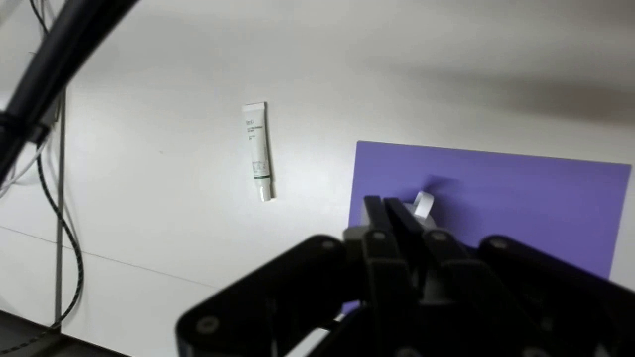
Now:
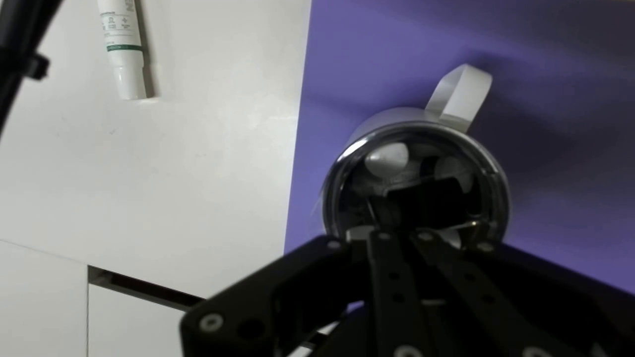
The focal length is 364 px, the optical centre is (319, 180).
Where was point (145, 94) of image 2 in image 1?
[270, 197]
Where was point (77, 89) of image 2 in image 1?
[233, 195]
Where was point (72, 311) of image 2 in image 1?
hidden
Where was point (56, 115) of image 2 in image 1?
[220, 208]
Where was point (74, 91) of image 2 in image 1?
[231, 196]
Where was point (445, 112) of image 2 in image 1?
[415, 213]
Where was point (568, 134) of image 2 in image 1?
[488, 213]
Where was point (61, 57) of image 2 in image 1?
[226, 179]
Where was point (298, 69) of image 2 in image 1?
[349, 184]
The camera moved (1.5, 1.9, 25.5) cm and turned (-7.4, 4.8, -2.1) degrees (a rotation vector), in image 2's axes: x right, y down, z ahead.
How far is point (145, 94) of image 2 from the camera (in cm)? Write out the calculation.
In image 1: (270, 197)
Lens distortion: small
Corrected for the turn = (270, 197) rotated by (7.4, -4.8, 2.1) degrees = (239, 147)
Parallax in x = 239 - 145 = 94 px
Pixels from centre = 239 - 319 = -80 px
Depth = (focal length * move right - pixels from centre * move ahead) / parallax = (364 * 1.5 - (-80) * 25.5) / 94 = (546 - (-2040)) / 94 = 2586 / 94 = 27.5 cm
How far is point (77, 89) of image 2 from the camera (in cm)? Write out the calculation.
In image 1: (233, 195)
Lens distortion: small
Corrected for the turn = (233, 195) rotated by (7.4, -4.8, 2.1) degrees = (200, 144)
Parallax in x = 200 - 77 = 123 px
Pixels from centre = 200 - 319 = -119 px
Depth = (focal length * move right - pixels from centre * move ahead) / parallax = (364 * 1.5 - (-119) * 25.5) / 123 = (546 - (-3034.5)) / 123 = 3580.5 / 123 = 29.1 cm
